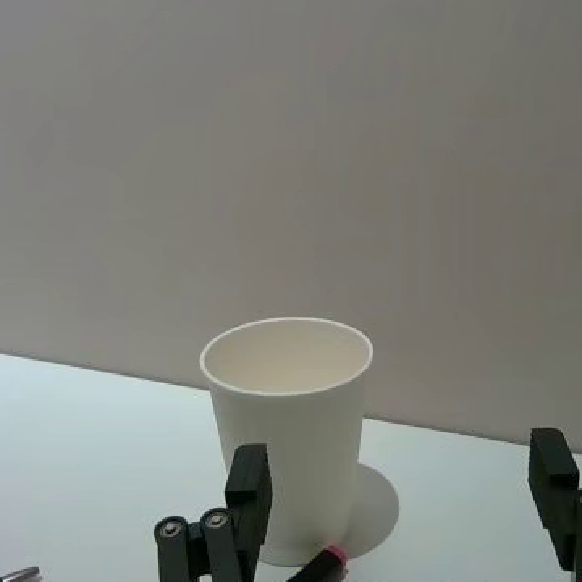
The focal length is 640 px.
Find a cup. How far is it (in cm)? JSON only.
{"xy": [288, 416], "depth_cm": 30.1}
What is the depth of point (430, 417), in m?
0.471
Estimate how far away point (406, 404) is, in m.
0.473
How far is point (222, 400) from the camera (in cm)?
31.1
